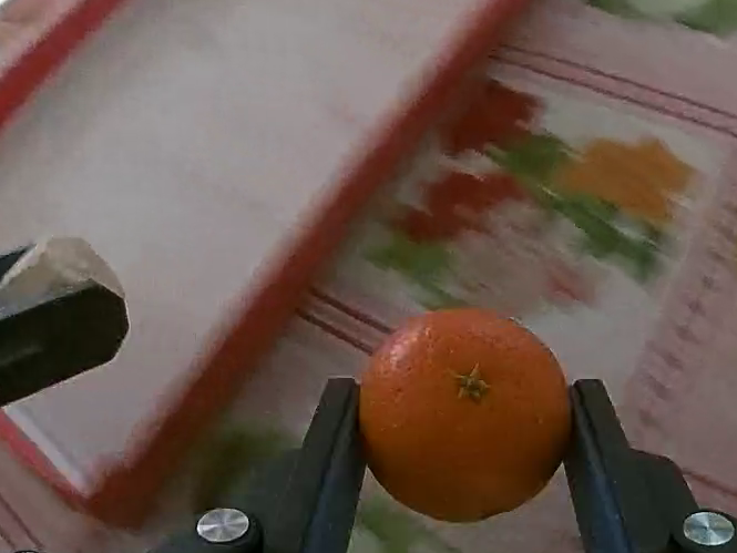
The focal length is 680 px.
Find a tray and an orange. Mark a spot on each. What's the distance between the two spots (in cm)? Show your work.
Tray: at (309, 16), depth ≈ 28.9 cm
Orange: at (463, 411), depth ≈ 9.9 cm
Offset in the image plane ≈ 13.7 cm
Depth offset = 28.9 − 9.9 = 19.0 cm
Straight-line distance = √(offset in the image plane² + depth offset²) = √(13.7² + 19.0²) = 23.4 cm
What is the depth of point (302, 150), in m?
0.243
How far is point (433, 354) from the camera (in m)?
0.105
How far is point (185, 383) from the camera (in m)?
0.164
